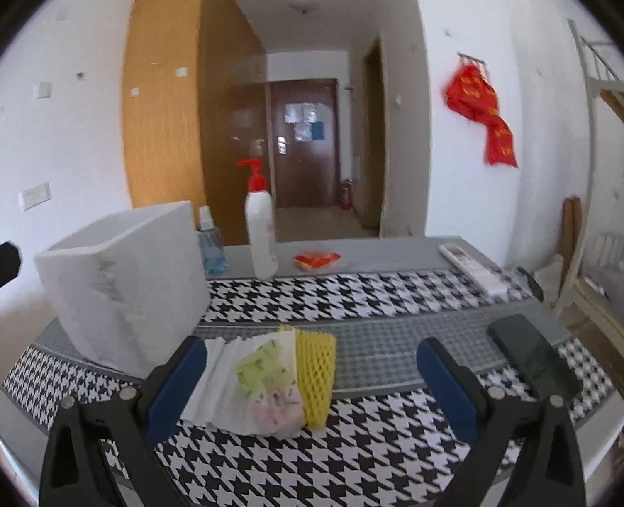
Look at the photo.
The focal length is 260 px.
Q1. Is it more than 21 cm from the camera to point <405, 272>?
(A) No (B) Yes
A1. B

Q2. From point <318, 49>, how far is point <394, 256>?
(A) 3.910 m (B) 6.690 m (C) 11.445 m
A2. A

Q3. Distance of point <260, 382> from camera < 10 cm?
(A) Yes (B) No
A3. B

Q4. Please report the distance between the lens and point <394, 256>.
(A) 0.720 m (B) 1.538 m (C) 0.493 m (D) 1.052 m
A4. C

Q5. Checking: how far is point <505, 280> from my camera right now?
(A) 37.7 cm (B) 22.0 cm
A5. A

